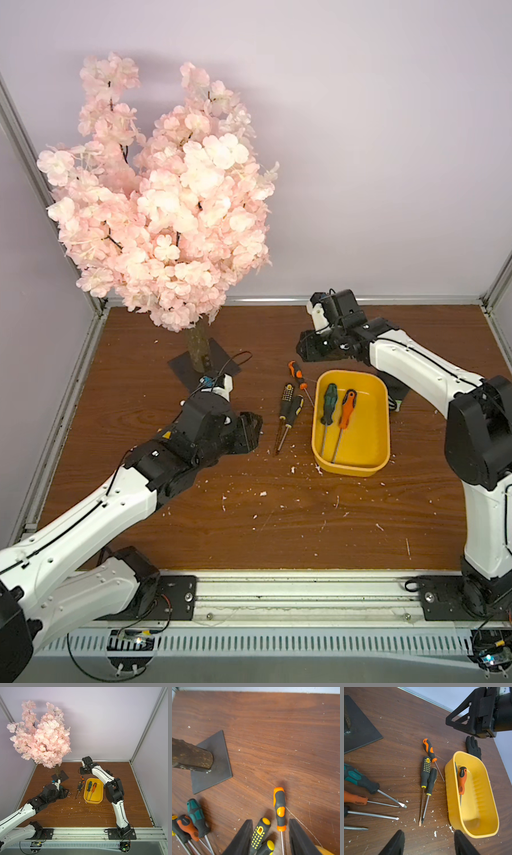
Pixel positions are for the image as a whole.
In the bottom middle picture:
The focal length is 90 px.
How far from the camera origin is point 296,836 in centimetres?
6.9

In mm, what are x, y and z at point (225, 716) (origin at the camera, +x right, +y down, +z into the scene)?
(-100, -168, 327)

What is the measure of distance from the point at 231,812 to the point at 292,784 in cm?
17.0

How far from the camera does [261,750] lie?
9.85 inches

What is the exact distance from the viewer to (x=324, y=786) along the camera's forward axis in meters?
0.178

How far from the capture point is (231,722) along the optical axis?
1.019ft

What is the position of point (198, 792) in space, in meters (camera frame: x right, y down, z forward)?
(-0.172, 0.060, 0.306)

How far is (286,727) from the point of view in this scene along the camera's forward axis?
0.234 m

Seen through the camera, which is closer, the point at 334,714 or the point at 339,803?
the point at 339,803

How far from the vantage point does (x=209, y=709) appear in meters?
0.365

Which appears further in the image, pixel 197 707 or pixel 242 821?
pixel 197 707

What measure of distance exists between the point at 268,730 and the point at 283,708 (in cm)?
6.8

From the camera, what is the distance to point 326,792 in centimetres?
17.5

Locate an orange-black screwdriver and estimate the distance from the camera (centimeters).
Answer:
(280, 807), 18.3 centimeters

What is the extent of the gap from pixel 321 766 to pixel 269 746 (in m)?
0.128

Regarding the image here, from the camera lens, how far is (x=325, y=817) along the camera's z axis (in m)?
0.168

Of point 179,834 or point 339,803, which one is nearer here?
point 339,803

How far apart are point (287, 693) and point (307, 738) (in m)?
0.140
